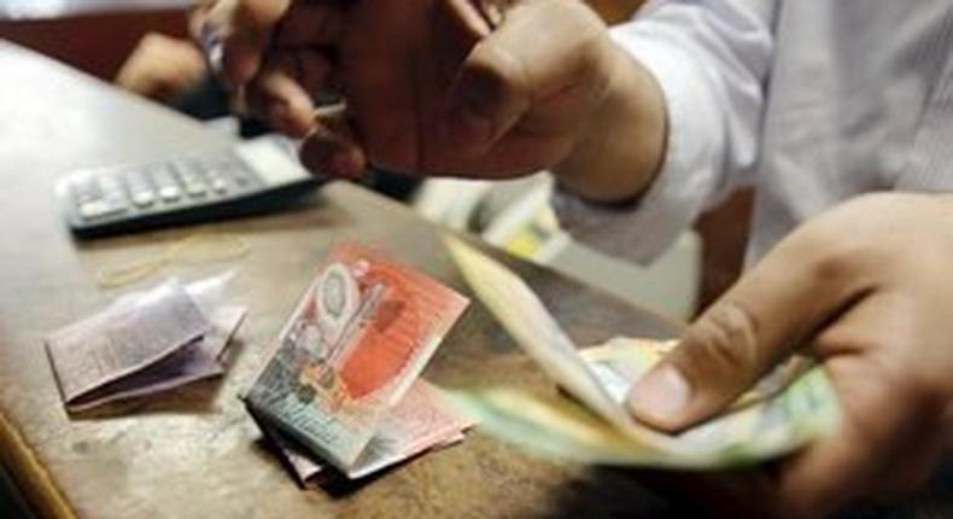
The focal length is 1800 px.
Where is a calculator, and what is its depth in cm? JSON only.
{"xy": [183, 187], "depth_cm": 92.2}
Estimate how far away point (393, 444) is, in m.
0.677
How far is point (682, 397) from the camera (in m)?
0.625
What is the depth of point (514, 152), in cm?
89.8
